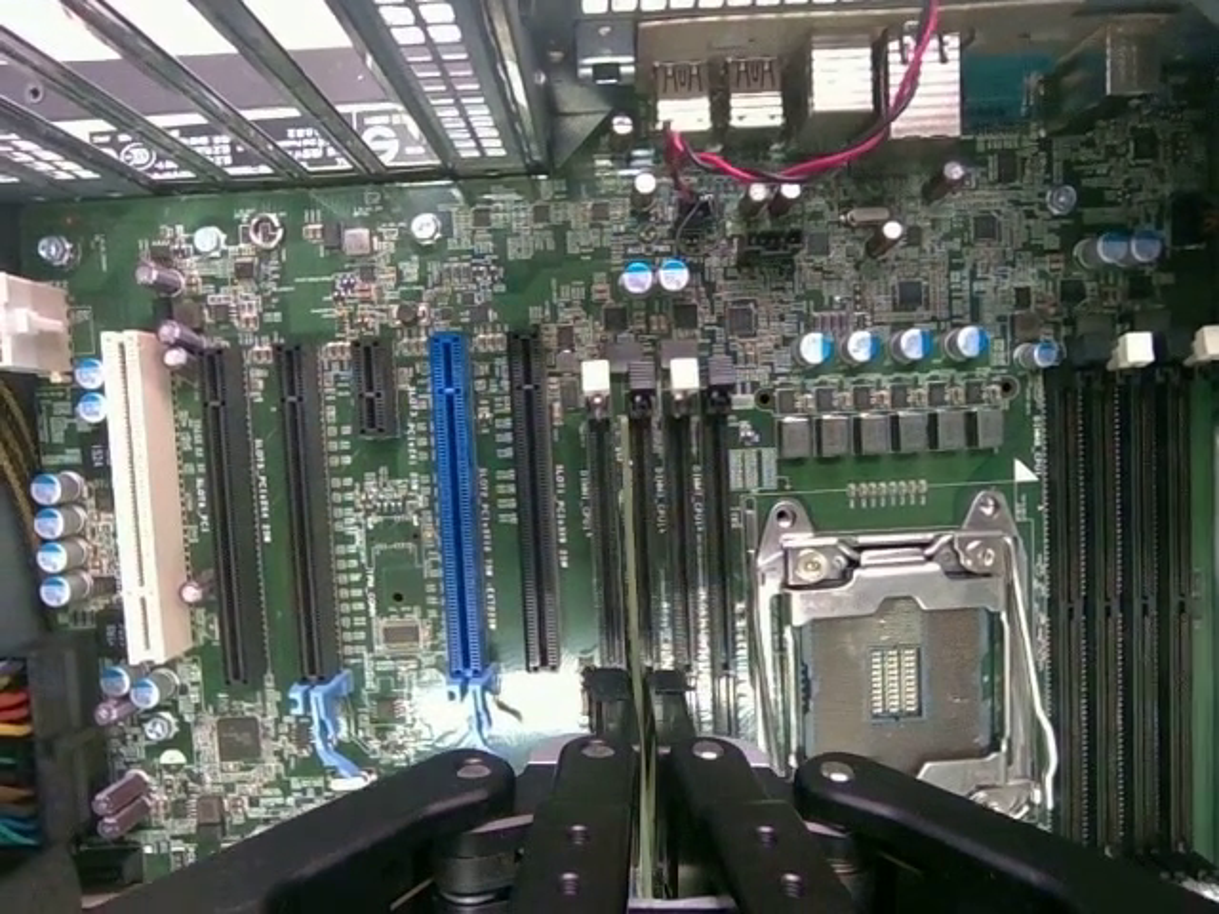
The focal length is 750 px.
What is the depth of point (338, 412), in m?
0.202
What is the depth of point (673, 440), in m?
0.200
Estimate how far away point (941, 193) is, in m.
0.196
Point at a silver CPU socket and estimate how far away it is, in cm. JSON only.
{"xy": [896, 657], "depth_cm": 20.3}
